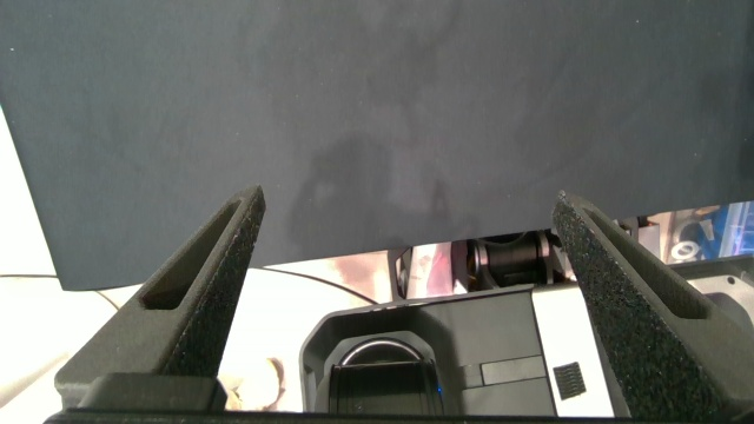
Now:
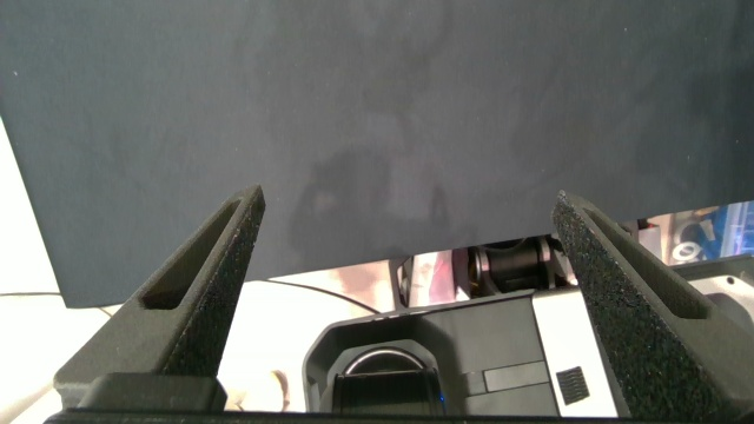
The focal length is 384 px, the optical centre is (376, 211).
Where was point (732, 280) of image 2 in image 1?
[732, 280]
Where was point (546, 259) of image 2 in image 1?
[545, 255]
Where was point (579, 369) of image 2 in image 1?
[576, 364]
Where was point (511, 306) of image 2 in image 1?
[510, 301]
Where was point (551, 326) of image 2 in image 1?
[550, 321]
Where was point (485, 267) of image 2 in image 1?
[484, 261]
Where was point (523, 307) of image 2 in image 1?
[522, 302]
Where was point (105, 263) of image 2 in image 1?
[102, 246]
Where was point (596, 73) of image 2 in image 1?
[605, 66]
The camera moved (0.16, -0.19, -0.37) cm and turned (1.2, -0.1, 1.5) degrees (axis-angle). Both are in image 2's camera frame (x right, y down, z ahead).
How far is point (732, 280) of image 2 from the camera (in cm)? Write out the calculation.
Same point in image 1: (732, 280)
Lens distortion: small
Without the rotation = (732, 280) rotated by (-1.2, 0.1, -1.5) degrees = (736, 279)
Disparity in x = 736 - 732 = 4 px, too small to triangulate
Estimated depth ≈ 40.6 cm
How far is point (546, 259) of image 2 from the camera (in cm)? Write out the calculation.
Same point in image 1: (545, 255)
Lens distortion: small
Without the rotation = (545, 255) rotated by (-1.2, 0.1, -1.5) degrees = (547, 259)
Disparity in x = 547 - 546 = 1 px, too small to triangulate
Estimated depth ≈ 89.8 cm
